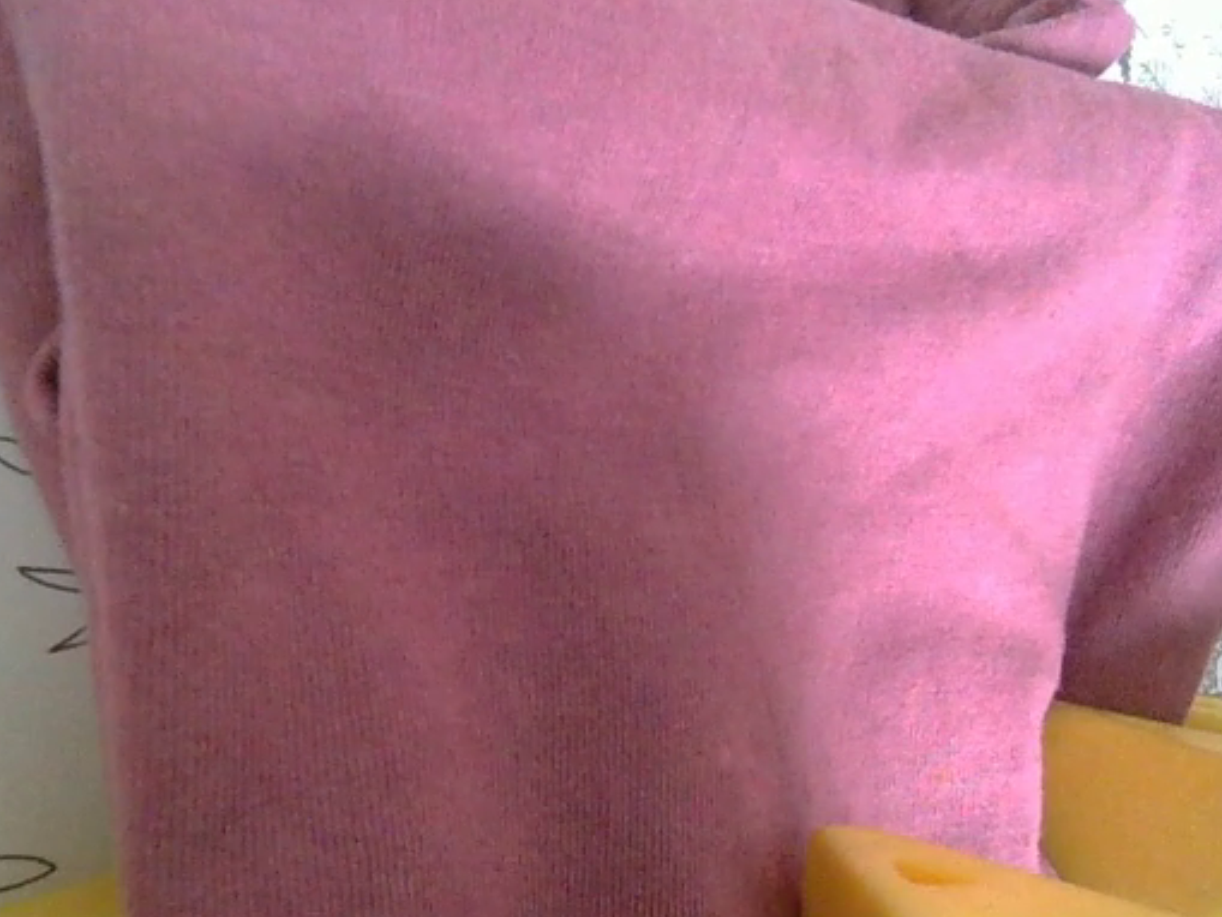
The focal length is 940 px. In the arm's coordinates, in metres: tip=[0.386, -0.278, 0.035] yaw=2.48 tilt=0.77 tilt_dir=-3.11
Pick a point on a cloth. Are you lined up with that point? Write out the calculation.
Cloth: pixel (611, 438)
Where the gripper would land if it went straight down: (544, 871)
Offset right in the picture ≈ 0.004 m
Offset up in the picture ≈ 0.044 m
Picture right, in the arm's axes = (cos(yaw), sin(yaw)) = (cos(2.48), sin(2.48)) = (-0.789, 0.614)
Picture up, in the arm's axes = (-sin(yaw), cos(yaw)) = (-0.614, -0.789)
Move = offset right × picture right + offset up × picture up = 0.004 × (-0.789, 0.614) + 0.044 × (-0.614, -0.789) = (-0.030, -0.032) m
New position = tip + move = (0.386, -0.278) + (-0.030, -0.032) = (0.356, -0.310) m
Distance to move = √((-0.030)² + (-0.032)²) = 0.044 m
Lined up (within 0.02 m)? 0.044 ≥ 0.02, so no
